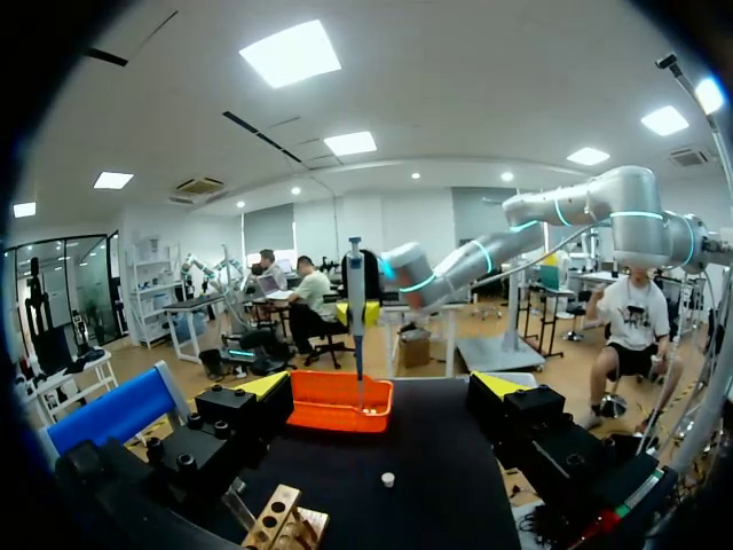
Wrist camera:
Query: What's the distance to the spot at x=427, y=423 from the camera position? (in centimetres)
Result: Approximately 51 centimetres.
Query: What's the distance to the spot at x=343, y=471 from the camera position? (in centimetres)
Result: Approximately 37 centimetres.
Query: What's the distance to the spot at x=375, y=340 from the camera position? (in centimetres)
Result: Approximately 317 centimetres.
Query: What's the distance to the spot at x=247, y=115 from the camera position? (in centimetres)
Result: Approximately 166 centimetres.
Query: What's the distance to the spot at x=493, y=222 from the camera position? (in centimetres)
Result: Approximately 501 centimetres.
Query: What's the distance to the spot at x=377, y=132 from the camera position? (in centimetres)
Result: Approximately 258 centimetres.
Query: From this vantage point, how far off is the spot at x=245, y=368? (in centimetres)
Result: Depth: 232 centimetres.
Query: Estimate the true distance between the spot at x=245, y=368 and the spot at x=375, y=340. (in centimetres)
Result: roughly 168 centimetres
